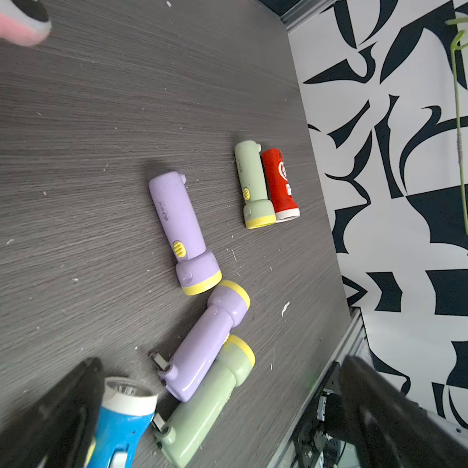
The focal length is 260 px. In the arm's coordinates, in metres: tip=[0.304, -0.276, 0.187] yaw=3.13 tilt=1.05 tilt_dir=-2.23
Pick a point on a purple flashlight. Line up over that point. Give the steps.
Purple flashlight: at (183, 373)
Spot straight below the gripper: (63, 339)
Offset right in the image: about 0.099 m
Offset up in the image: about -0.033 m
Image right, in the arm's axes = (cos(yaw), sin(yaw)) = (cos(3.13), sin(3.13)) = (-1.000, 0.012)
Image up, in the arm's axes = (-sin(yaw), cos(yaw)) = (-0.012, -1.000)
Move = offset right * image right + offset up * image up = 0.099 * (-1.000, 0.012) + (-0.033) * (-0.012, -1.000) = (-0.099, 0.034) m
Target = tip + move = (0.304, -0.276) + (-0.099, 0.034) = (0.205, -0.242) m
Distance to move = sqrt((-0.099)^2 + 0.034^2) = 0.105 m
Lined up before moving (within 0.02 m)? 0.105 >= 0.02, so no
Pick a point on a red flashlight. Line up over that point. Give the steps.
Red flashlight: at (286, 208)
Spot straight below the gripper: (63, 339)
Offset right in the image: about 0.290 m
Offset up in the image: about 0.168 m
Image right, in the arm's axes = (cos(yaw), sin(yaw)) = (cos(3.13), sin(3.13)) = (-1.000, 0.012)
Image up, in the arm's axes = (-sin(yaw), cos(yaw)) = (-0.012, -1.000)
Move = offset right * image right + offset up * image up = 0.290 * (-1.000, 0.012) + 0.168 * (-0.012, -1.000) = (-0.292, -0.165) m
Target = tip + move = (0.304, -0.276) + (-0.292, -0.165) = (0.012, -0.441) m
Distance to move = sqrt((-0.292)^2 + (-0.165)^2) = 0.335 m
Lined up before moving (within 0.02 m)? 0.335 >= 0.02, so no
